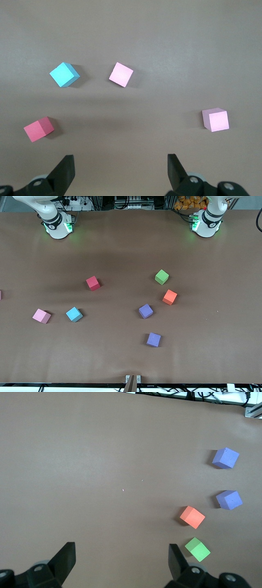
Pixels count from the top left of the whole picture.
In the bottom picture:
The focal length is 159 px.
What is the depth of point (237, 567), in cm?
70.3
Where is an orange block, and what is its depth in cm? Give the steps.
Pixel: (192, 517)
Opposite edges: (183, 510), (200, 523)
Size in the image = √((200 - 183)² + (523 - 510)²) = 21 px
Real size ≈ 8.4 cm
Distance = focal length · real size / size in the image = 159 · 8.4 / 21 = 63.6 cm
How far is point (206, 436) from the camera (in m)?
0.667
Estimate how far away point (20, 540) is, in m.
0.667
